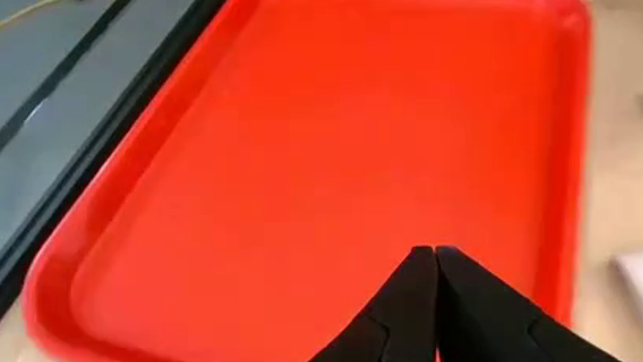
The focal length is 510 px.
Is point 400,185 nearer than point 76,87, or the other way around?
point 400,185

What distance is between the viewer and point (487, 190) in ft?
1.215

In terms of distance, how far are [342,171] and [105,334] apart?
199 millimetres

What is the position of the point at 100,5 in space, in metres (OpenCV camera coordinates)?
(-0.892, -0.713, 2.163)

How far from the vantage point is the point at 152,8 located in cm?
210.0

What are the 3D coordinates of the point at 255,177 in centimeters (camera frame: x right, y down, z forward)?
(-5.1, -0.2, 41.1)

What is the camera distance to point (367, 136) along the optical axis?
419mm

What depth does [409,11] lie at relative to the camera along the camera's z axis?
1.680 feet

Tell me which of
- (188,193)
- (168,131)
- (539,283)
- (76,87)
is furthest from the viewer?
(76,87)

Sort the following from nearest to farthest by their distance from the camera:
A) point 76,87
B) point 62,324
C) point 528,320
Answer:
point 528,320, point 62,324, point 76,87

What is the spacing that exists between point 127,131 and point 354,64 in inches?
8.19

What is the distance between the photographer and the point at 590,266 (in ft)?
1.067

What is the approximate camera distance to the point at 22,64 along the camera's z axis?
6.591ft

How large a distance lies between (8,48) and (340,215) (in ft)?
7.117

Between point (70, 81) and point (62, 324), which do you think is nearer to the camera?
point (62, 324)

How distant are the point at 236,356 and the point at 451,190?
0.617 feet

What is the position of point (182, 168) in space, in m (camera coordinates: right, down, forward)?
(-0.112, -0.010, 0.429)

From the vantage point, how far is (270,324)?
33.5 cm

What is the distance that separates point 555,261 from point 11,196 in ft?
5.535

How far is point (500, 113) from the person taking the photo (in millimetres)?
414

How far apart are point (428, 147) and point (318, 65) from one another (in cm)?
14.4

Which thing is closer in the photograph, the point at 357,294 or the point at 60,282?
the point at 357,294

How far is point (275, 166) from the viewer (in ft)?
1.360
